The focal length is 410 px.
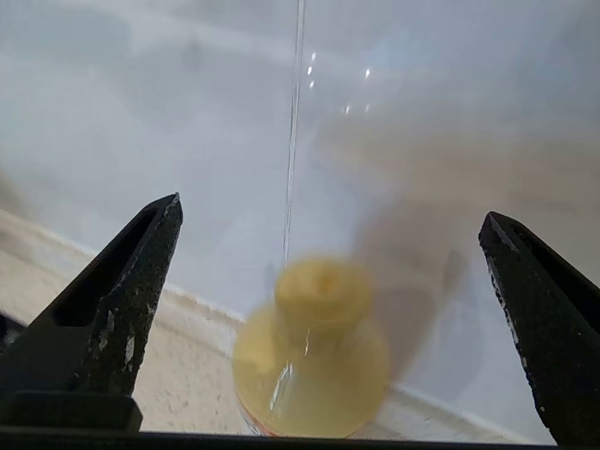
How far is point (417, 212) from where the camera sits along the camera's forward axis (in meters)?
0.22

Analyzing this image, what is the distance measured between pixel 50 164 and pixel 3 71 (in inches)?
2.85

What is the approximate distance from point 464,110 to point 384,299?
141 millimetres

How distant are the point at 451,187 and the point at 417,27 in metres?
0.08

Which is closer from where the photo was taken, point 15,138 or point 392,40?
point 392,40

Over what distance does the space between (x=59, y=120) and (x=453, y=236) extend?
26.5cm

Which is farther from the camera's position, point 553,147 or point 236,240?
point 236,240

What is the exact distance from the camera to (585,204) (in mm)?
177

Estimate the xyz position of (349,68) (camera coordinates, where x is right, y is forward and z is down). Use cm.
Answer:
(2.1, 17.8, -6.9)

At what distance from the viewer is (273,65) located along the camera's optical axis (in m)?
0.19

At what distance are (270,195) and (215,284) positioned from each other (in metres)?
0.12

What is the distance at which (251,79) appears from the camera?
201 millimetres

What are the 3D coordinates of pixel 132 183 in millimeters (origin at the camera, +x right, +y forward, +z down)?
(-122, 292, -30)

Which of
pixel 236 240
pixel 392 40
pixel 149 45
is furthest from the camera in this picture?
pixel 236 240

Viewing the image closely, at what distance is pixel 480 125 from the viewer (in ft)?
0.57

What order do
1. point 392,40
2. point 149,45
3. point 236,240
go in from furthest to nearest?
point 236,240, point 149,45, point 392,40

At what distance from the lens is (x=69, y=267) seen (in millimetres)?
376

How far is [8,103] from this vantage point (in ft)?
0.92

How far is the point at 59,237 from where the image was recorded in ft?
1.21

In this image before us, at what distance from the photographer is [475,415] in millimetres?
307

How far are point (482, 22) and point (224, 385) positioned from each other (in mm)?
296

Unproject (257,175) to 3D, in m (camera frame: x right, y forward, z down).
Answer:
(-0.026, 0.246, -0.030)

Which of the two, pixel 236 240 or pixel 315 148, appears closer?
pixel 315 148
